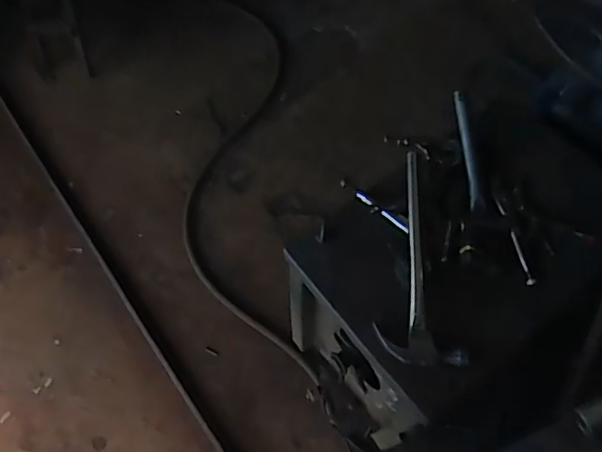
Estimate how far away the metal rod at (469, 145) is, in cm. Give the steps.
Opposite edges: (459, 92), (478, 214)
Real size ≈ 19.8 cm
Apparent size = √((478 - 459)² + (214 - 92)²) = 123 px
Focal length ≈ 540 px
Distance from the camera = focal length · real size / apparent size = 540 · 19.8 / 123 = 86.9 cm
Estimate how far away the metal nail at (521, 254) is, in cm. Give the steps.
Opposite edges: (510, 230), (532, 285)
Real size ≈ 8.9 cm
Apparent size = √((532 - 510)² + (285 - 230)²) = 59 px
Distance from the camera = focal length · real size / apparent size = 540 · 8.9 / 59 = 81.5 cm
